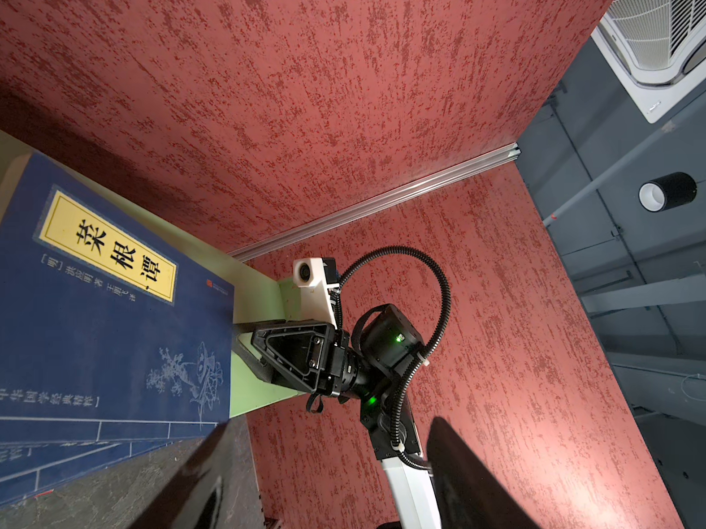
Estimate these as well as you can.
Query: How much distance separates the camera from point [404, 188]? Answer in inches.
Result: 35.5 in
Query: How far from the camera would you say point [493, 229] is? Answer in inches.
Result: 34.6 in
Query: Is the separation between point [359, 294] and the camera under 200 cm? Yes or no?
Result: yes
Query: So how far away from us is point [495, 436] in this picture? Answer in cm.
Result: 79.0 cm
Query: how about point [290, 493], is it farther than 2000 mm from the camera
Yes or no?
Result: no
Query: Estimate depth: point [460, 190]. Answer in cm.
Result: 91.5 cm
